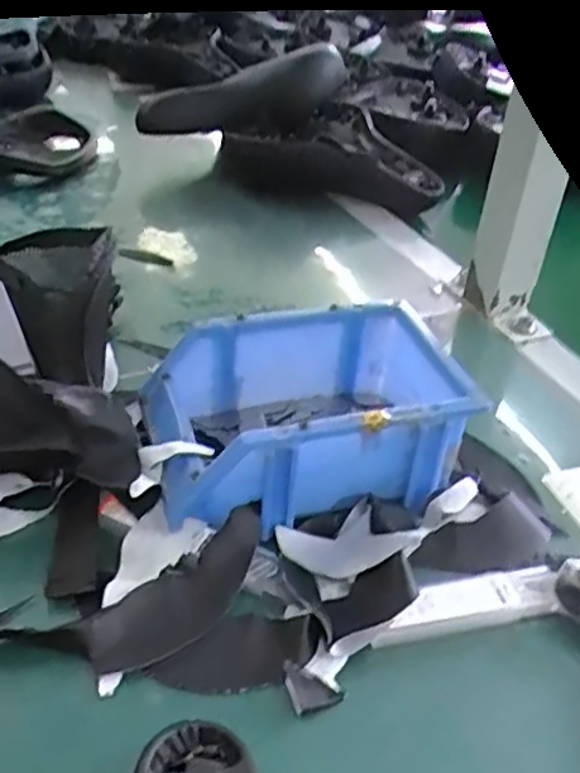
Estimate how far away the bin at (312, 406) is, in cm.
44.8
